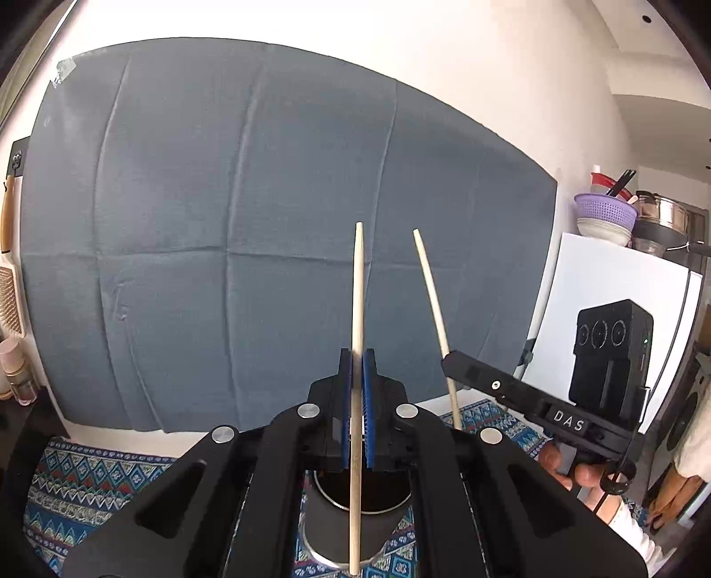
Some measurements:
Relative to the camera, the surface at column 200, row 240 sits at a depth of 11.9 inches.
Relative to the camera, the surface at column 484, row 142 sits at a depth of 17.7 inches.
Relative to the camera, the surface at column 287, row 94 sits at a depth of 11.5 inches.
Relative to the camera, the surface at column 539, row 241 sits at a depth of 24.5 inches.
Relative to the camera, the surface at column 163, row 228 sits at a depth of 10.9 inches.
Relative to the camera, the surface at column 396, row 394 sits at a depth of 3.6 inches.
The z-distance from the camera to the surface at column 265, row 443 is 2.5 inches.
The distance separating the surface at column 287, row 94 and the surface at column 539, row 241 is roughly 27.5 inches.
